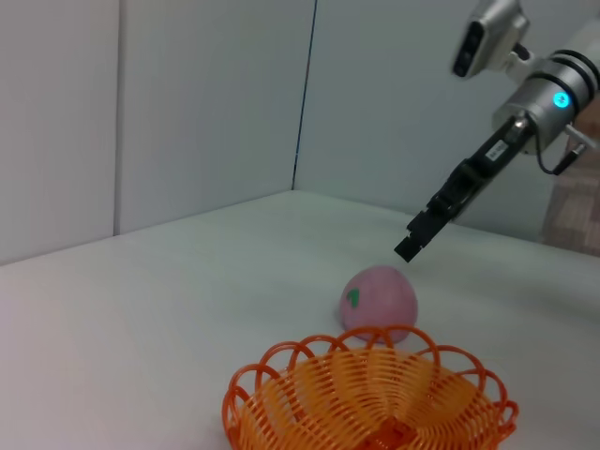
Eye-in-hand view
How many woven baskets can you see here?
Just one.
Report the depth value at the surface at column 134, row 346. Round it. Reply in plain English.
About 15in from the camera.
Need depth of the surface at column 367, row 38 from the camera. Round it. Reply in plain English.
About 31in from the camera.
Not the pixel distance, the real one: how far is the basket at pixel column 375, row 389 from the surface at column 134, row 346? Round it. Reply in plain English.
Approximately 6in.
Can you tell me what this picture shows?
A robot arm with a black gripper reaches over a white surface toward a round pink object with a green patch, with an orange woven basket in the foreground.
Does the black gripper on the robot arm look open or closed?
It looks closed.
